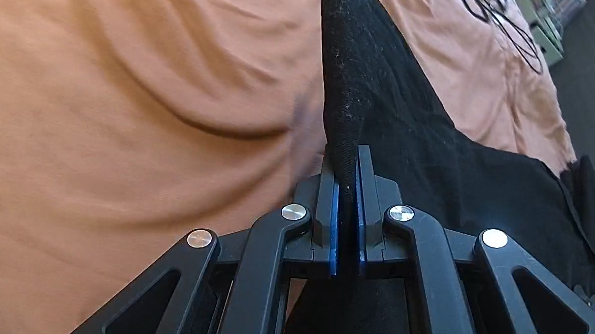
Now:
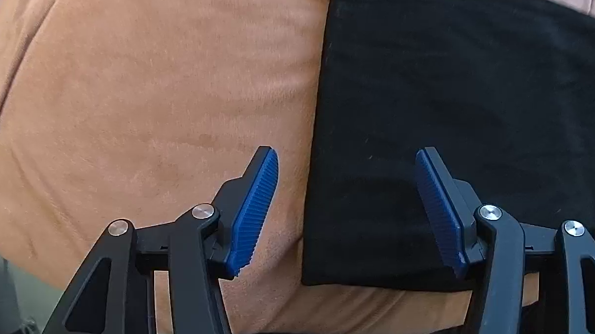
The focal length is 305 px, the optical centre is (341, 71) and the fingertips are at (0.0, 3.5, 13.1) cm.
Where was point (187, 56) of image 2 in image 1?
[20, 146]
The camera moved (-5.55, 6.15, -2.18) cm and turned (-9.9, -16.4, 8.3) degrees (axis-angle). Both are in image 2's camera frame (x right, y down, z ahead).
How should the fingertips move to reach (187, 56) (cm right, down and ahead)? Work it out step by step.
Match in image 1: (20, 146)
Lens distortion: too large to triangulate
Depth by eye ≈ 18.7 cm
Right of the camera ≈ -10.4 cm
Down from the camera ≈ -1.0 cm
Offset = (right, down, depth) - fingertips = (-10.4, -1.0, 18.7) - (0.0, 3.5, 13.1) = (-10.4, -4.5, 5.6) cm
Between the fingers? no
